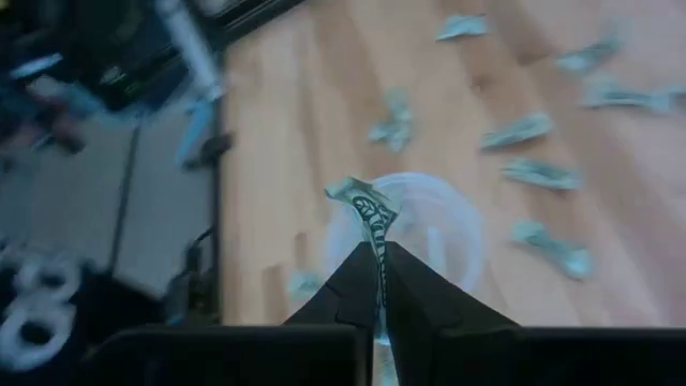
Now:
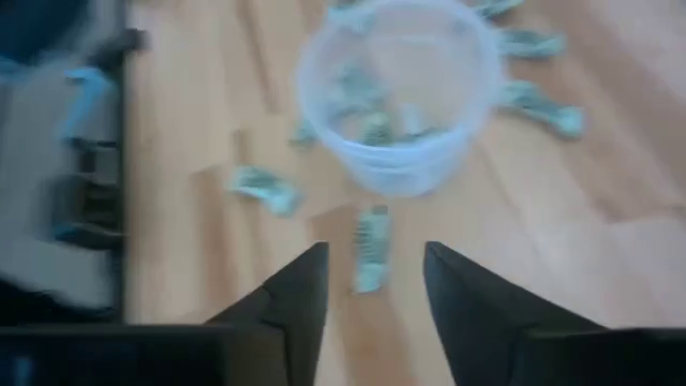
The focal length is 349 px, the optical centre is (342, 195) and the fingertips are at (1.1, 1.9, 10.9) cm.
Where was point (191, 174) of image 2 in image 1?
[264, 269]
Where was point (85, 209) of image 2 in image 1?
[190, 303]
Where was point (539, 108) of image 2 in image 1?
[548, 248]
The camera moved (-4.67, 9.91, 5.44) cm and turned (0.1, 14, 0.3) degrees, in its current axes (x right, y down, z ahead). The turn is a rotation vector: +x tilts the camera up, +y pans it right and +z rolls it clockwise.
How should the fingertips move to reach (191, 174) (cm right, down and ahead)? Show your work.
Match in image 1: (264, 269)
Lens distortion: small
Corrected for the turn = (264, 269) rotated by (-0.1, -14, -0.3) degrees = (168, 277)
Parallax in y = 277 − 174 = 103 px
Pixels from centre = 277 − 195 = 82 px
Depth = (focal length × move down − pixels from centre × move ahead) ÷ parallax = (349 × 9.91 − 82 × 5.44) ÷ 103 = (3458.59 − 446.08) ÷ 103 = 3012.51 ÷ 103 = 29.2 cm
Right of the camera = (x − centre x) × depth ÷ focal length = (191 − 342) × 29.2 ÷ 349 = -12.6 cm
Down from the camera = (y − centre y) × depth ÷ focal length = (174 − 195) × 29.2 ÷ 349 = -1.8 cm
From the fingertips = (right, down, depth) − fingertips = (-12.6, -1.8, 29.2) − (1.1, 1.9, 10.9) = (-13.7, -3.7, 18.3) cm
If I closed now, would that point be between the fingertips? no
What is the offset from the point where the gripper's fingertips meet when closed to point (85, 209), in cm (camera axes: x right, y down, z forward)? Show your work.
Match in image 1: (190, 303)
Lens distortion: small
Corrected for the turn = (190, 303) rotated by (-0.1, -14, -0.3) degrees = (74, 322)
Parallax in y = 322 − 209 = 113 px
Pixels from centre = 322 − 195 = 127 px
Depth = (focal length × move down − pixels from centre × move ahead) ÷ parallax = (349 × 9.91 − 127 × 5.44) ÷ 113 = (3458.59 − 690.88) ÷ 113 = 2767.71 ÷ 113 = 24.5 cm
Right of the camera ≈ -18.3 cm
Down from the camera ≈ 1.0 cm
From the fingertips = (right, down, depth) − fingertips = (-18.3, 1.0, 24.5) − (1.1, 1.9, 10.9) = (-19.4, -0.9, 13.6) cm
If I closed now, would that point be between the fingertips? no
